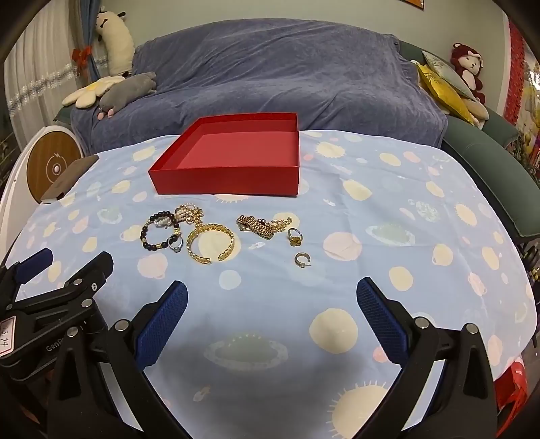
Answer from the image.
From where this photo was taken, how far away is the point at (172, 254)? No need to be exact.
24 centimetres
How far does the point at (108, 251) lie from the point of view of this shot? No need to be exact.
23 centimetres
Could you tell me how far apart the point at (329, 144) and the point at (406, 306) really are? No need to be exact.
36 centimetres
Please tell me the depth of the point at (395, 136) as seen from the camera. No need to be exact.
82 centimetres
